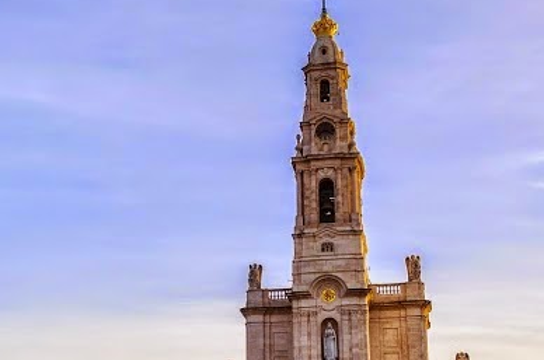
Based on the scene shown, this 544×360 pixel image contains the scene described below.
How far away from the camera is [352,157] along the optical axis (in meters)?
73.2

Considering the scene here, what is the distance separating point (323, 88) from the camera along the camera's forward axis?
7636cm

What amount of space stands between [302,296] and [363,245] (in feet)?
19.6

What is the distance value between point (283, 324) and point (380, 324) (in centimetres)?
700

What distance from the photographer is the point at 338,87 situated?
2990 inches

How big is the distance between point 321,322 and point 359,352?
345 centimetres

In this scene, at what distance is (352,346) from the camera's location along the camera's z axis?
67.4 metres

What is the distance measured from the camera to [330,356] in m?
67.8

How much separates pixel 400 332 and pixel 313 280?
7.54 meters

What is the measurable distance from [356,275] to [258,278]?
8.99 m

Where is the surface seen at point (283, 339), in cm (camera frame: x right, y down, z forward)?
(88, 1174, 7226)

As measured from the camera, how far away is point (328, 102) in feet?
249

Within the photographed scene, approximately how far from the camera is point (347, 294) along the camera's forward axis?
225 feet

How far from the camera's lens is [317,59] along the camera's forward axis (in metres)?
77.3

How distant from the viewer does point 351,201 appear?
237 ft

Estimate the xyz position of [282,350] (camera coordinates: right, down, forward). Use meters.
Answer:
(0.78, 12.51, 71.94)

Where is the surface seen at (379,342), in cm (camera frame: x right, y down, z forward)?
(769, 1169, 7117)
